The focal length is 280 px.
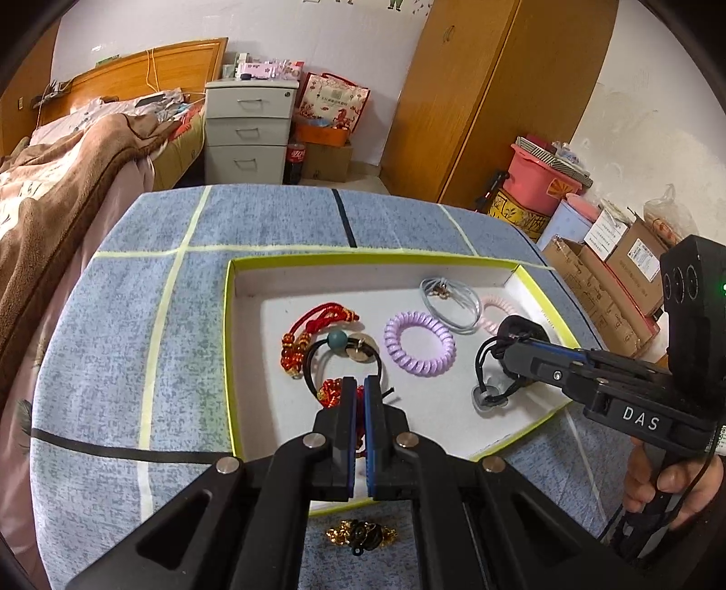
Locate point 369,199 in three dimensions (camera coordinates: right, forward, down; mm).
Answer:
(13, 325, -140)

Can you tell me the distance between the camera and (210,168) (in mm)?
1020

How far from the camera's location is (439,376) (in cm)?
18.2

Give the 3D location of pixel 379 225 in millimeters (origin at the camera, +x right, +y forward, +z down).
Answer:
(22, 291, -94)

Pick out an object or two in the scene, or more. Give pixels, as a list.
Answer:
- tray (236, 363)

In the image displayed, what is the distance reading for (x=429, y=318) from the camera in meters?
0.21

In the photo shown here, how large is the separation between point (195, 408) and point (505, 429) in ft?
0.65

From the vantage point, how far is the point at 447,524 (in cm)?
4.6

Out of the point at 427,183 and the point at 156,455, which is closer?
the point at 156,455

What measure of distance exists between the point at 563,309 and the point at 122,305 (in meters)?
0.46

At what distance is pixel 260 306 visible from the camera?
0.18m

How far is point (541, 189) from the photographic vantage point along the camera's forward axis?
0.81 metres

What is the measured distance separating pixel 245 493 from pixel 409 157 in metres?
1.47

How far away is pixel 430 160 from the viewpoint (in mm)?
1054

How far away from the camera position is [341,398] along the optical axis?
101 millimetres

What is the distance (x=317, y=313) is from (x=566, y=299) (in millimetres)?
344

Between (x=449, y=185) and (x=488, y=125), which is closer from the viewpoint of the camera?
(x=488, y=125)

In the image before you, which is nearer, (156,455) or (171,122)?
(156,455)
